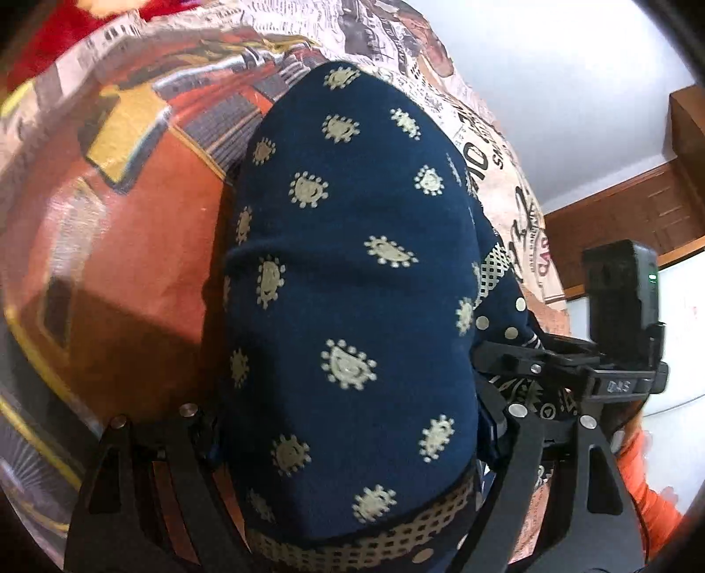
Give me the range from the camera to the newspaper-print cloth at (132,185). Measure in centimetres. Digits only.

6.2

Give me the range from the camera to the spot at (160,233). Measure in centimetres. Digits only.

7.3

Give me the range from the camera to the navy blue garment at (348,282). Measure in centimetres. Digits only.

6.4

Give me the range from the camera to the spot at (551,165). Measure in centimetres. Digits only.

150.4

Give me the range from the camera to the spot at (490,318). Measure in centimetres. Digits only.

13.6

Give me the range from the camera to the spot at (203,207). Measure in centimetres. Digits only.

8.9

